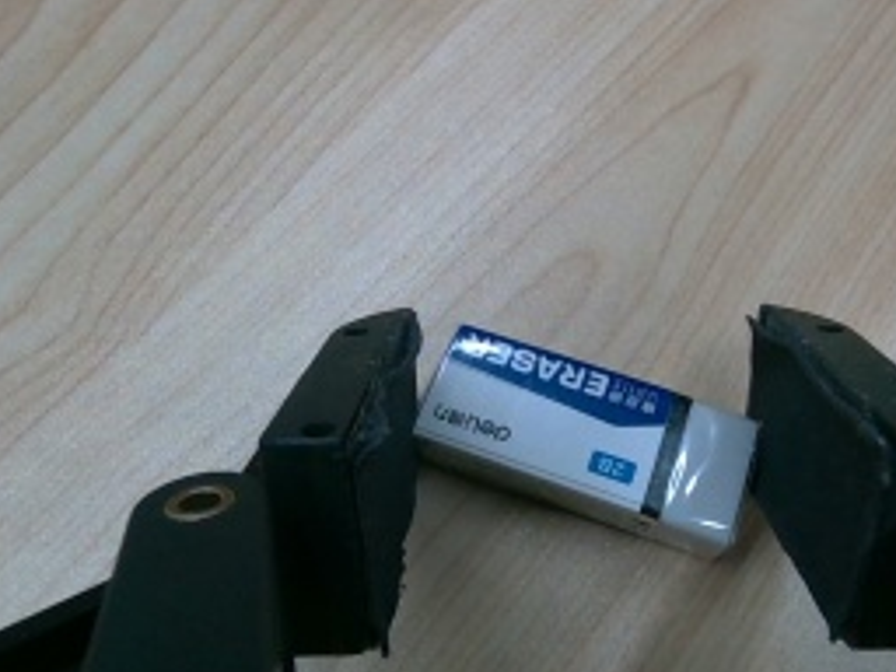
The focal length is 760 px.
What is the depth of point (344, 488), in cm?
7.0
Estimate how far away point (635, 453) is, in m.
0.091
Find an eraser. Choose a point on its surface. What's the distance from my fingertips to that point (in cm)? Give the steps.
Where the fingertips would meet: pixel (569, 356), depth ≈ 10.8 cm
Eraser: pixel (589, 435), depth ≈ 9.2 cm
Forward = object depth - fingertip depth = 9.2 - 10.8 = -1.6 cm
Right of the fingertips ≈ 0.2 cm
Down from the fingertips ≈ 1.0 cm
Straight-line distance = √(forward² + right² + down²) = √((-1.6)² + 0.2² + 1.0²) = 1.9 cm
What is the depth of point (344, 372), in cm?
8.1
